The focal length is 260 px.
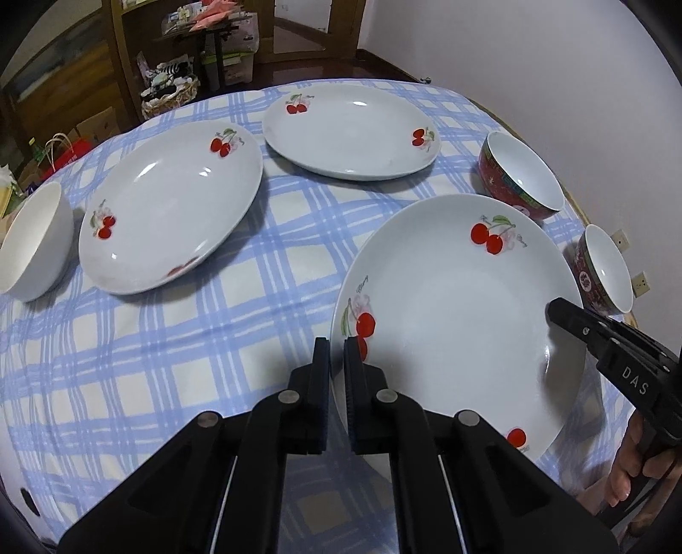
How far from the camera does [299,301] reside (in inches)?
6.73

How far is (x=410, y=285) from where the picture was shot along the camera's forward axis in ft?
0.522

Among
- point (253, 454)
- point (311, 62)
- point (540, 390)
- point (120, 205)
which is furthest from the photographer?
point (311, 62)

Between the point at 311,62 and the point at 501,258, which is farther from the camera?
the point at 311,62

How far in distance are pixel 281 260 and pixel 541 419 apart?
0.222 m

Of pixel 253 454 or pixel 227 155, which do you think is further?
pixel 227 155

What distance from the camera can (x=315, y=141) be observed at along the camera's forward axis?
254 millimetres

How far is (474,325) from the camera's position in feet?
0.520

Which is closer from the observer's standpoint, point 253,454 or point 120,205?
point 253,454

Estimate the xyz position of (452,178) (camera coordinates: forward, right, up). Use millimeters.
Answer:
(244, 121, 104)

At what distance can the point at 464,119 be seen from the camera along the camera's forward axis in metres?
0.323

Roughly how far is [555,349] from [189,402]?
260mm

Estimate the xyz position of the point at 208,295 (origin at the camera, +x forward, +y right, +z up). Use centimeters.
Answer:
(16.6, -8.9, -1.2)

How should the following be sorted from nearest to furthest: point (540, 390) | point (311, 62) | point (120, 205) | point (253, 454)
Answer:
point (253, 454)
point (540, 390)
point (120, 205)
point (311, 62)

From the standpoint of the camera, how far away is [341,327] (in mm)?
127

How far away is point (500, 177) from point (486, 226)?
77mm

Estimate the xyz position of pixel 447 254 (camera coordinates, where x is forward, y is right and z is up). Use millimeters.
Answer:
(165, 73, 16)

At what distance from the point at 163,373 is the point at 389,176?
228 mm

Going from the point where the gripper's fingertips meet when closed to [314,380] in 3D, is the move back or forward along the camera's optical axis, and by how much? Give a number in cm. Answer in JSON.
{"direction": "back", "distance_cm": 4.1}

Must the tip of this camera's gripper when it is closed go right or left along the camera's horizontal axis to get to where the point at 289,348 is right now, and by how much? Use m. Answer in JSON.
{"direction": "left", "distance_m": 0.030}

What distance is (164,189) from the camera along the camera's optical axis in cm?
20.1

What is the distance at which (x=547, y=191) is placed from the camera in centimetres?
21.9

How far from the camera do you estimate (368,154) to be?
0.250 metres

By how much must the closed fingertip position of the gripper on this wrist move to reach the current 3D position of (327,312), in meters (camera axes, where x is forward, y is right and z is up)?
(0.040, -0.006, 0.012)

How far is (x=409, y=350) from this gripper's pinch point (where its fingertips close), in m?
0.049

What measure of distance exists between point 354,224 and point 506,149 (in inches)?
8.47

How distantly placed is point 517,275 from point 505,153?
0.170 metres
